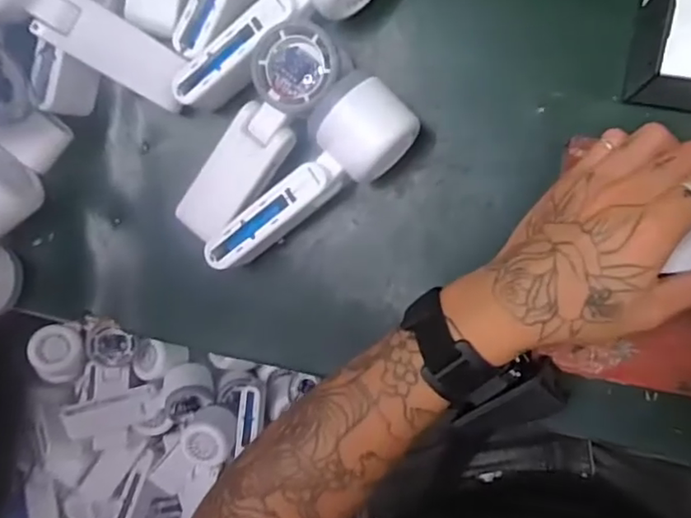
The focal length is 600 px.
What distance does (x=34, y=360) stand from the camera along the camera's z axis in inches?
28.32

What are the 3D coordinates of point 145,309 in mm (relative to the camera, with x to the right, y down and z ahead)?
(-147, 37, 457)

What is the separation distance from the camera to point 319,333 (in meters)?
0.445

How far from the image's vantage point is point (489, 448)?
54.5 centimetres

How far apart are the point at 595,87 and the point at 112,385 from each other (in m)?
0.626

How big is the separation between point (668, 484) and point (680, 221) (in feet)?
1.069

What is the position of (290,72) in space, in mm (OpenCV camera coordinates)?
(-35, -120, 389)

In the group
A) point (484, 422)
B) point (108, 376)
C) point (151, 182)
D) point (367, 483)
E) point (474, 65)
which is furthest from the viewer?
point (108, 376)

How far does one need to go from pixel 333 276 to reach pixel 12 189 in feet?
0.809

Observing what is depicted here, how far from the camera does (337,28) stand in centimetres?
41.2

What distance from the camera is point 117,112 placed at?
18.19 inches

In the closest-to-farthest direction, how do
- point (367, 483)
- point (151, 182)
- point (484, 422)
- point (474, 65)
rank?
point (367, 483) → point (474, 65) → point (151, 182) → point (484, 422)

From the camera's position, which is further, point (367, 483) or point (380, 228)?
point (380, 228)

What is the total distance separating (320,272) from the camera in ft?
1.455

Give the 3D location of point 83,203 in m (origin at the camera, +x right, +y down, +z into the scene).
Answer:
(-0.200, -0.043, 0.477)

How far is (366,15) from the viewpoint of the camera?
41.5 cm

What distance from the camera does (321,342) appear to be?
446mm

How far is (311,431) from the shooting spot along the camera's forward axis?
1.199 ft

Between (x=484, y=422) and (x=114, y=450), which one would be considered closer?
(x=484, y=422)

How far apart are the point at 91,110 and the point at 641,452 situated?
46.1 centimetres

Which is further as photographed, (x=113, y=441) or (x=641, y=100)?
(x=113, y=441)

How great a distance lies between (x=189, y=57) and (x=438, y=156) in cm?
18.1

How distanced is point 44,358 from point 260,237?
0.447m
